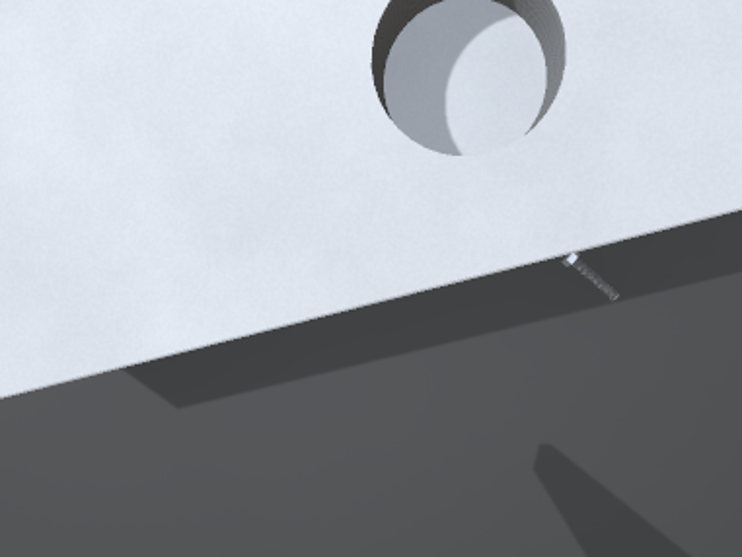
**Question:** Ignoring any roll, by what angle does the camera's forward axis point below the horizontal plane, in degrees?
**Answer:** about 83 deg

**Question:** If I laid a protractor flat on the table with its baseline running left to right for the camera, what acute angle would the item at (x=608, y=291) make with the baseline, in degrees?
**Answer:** about 41 deg

